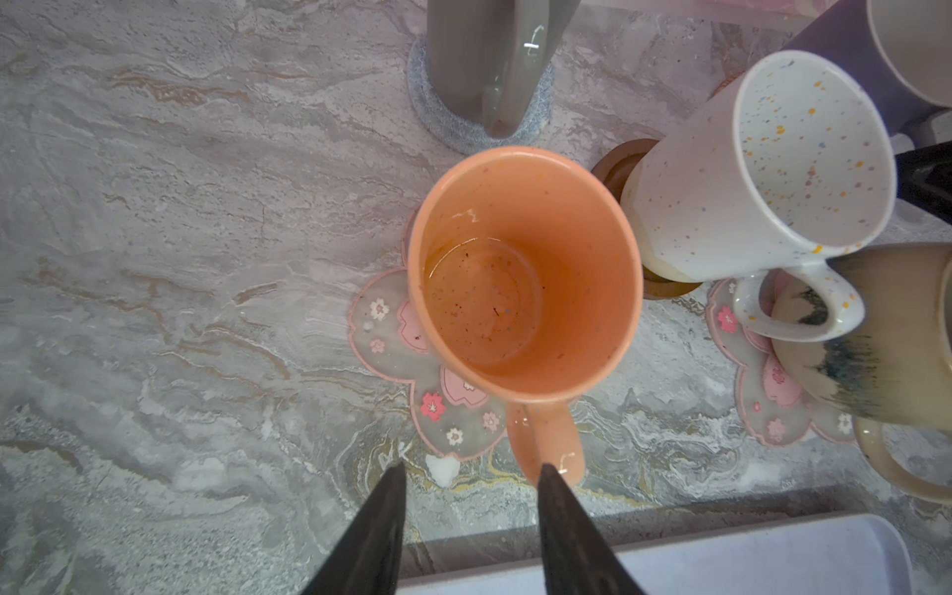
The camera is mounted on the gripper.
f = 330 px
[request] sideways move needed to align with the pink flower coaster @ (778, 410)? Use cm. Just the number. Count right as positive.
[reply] 22.6
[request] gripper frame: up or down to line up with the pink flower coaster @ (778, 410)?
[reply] down
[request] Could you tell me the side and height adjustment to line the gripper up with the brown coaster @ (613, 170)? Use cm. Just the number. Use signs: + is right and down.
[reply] 10.3, -5.4
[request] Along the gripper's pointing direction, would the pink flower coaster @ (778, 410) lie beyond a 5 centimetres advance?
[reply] yes
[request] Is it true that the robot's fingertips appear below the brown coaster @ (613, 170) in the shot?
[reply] yes
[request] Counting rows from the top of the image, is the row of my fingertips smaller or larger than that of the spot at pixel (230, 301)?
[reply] larger
